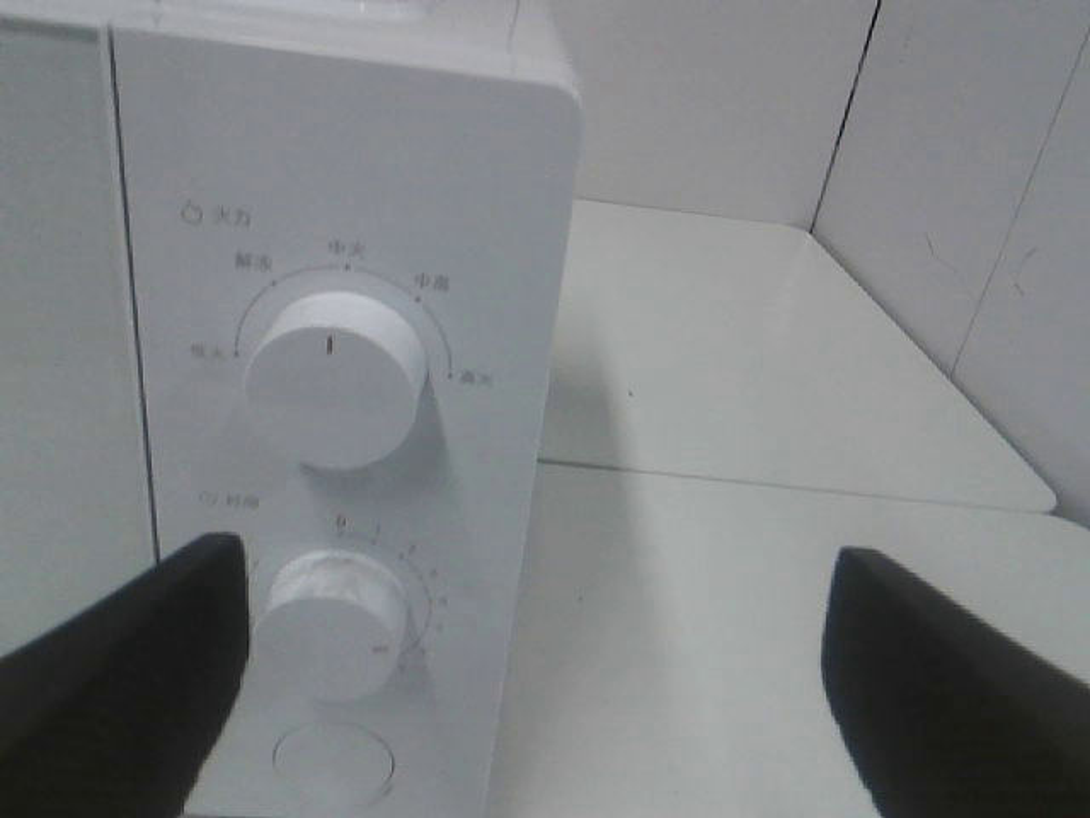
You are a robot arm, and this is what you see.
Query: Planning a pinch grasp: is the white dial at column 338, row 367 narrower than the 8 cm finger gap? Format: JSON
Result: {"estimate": true}
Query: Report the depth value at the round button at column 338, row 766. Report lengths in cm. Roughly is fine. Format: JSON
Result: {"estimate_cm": 26}
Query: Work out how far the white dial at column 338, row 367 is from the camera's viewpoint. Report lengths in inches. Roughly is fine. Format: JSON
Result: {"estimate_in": 7}
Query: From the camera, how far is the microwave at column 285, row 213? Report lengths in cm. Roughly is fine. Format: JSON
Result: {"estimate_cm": 18}
